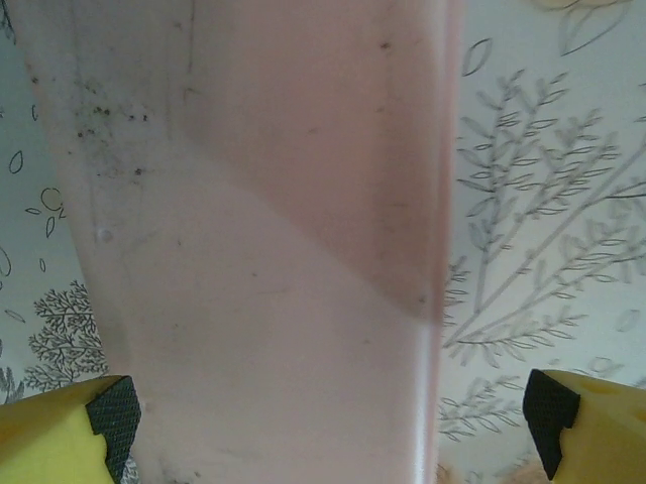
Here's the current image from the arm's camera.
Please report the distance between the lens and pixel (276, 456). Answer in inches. 4.2 in
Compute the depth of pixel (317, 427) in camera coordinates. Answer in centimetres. 10.3 cm
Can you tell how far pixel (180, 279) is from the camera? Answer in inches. 3.6 in
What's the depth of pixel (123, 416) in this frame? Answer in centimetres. 8.8 cm
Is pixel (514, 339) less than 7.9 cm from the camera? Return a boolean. false
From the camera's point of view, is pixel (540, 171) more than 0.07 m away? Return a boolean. true
